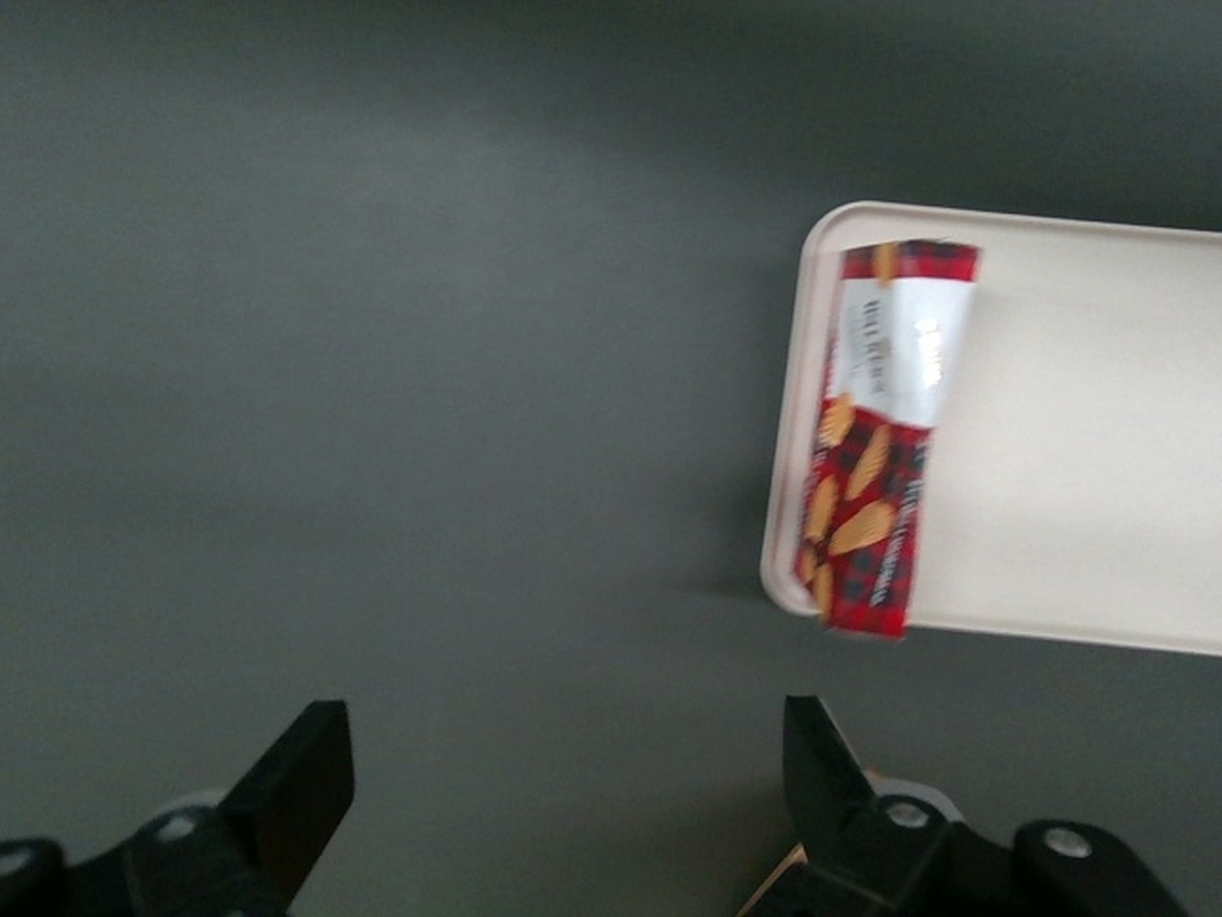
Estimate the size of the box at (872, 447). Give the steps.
True size ≈ 21.0 cm
Edge pixels: (837, 627), (914, 241)
Size in pixels = √((914 - 837)² + (627 - 241)²) = 394 px
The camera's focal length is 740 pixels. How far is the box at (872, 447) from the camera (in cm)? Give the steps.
Distance from the camera = focal length × true size / size in pixels = 740 × 21.0 / 394 = 39.4 cm
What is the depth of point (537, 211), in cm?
46.2
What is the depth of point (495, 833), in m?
0.551
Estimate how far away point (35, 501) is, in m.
0.517
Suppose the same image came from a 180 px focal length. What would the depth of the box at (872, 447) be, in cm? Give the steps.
Distance from the camera = focal length × true size / size in pixels = 180 × 21.0 / 394 = 9.6 cm
